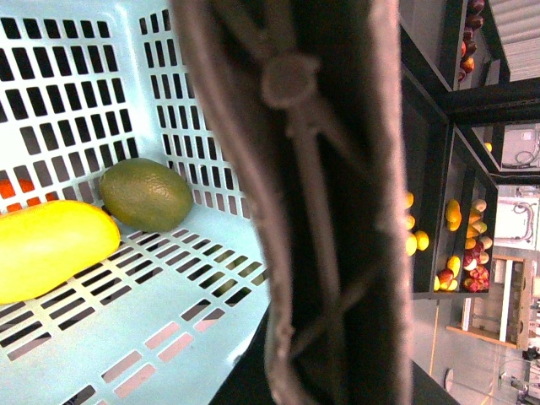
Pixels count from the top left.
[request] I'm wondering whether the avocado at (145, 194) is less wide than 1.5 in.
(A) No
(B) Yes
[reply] (A) No
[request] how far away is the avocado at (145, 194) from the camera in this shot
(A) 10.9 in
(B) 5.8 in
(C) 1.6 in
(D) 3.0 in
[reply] (A) 10.9 in
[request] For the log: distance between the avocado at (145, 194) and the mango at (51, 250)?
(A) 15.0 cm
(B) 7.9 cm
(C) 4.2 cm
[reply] (B) 7.9 cm
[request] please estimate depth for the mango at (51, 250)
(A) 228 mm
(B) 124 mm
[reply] (A) 228 mm
